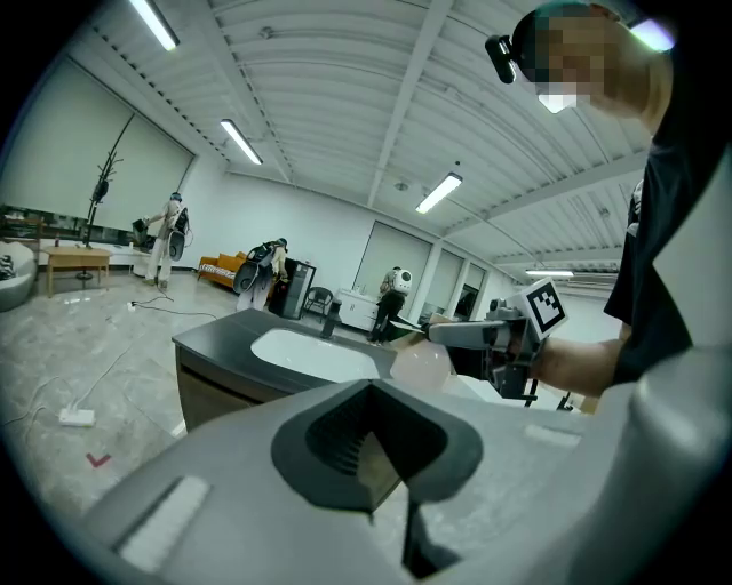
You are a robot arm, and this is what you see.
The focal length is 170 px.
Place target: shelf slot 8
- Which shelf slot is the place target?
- The place target is shelf slot 8.
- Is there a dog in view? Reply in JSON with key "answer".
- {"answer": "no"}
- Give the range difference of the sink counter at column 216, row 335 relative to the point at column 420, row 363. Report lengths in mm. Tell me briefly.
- 200 mm, approximately.
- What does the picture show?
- A fisheye view of a bright room where a person wearing head-mounted gear works a handheld gripper near a sink with a dark countertop, while other people with backpacks stand in the background.
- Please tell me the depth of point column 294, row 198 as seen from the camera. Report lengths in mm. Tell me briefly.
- Approximately 3469 mm.
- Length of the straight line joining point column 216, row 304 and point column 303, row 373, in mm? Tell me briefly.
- Close to 2751 mm.
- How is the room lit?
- By bright ceiling tube lights
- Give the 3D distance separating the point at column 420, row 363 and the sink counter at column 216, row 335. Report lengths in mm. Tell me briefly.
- Around 561 mm, point to point.
